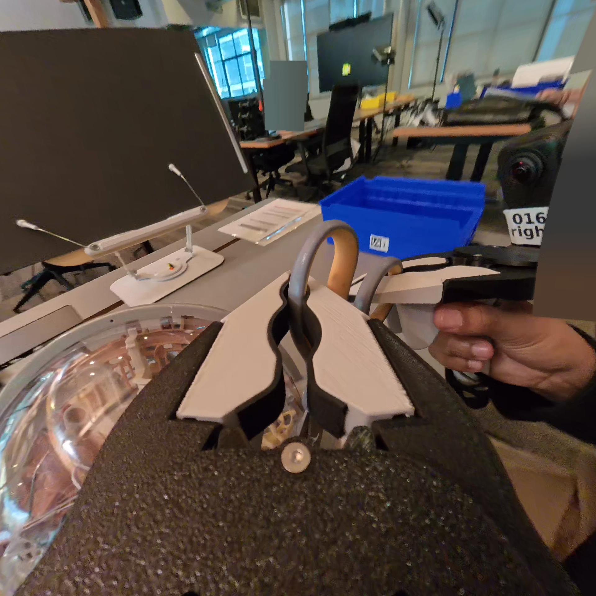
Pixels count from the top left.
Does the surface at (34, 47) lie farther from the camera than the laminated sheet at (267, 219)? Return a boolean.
False
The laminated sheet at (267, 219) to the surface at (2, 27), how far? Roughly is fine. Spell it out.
Seven hundred fifty-five centimetres
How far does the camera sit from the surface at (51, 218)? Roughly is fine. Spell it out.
Thirty-eight centimetres
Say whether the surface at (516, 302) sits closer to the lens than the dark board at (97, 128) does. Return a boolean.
True
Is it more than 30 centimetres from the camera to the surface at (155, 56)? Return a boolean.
True
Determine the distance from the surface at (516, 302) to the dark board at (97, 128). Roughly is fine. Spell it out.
Sixty centimetres
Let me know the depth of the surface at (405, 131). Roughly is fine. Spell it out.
One hundred fifty centimetres
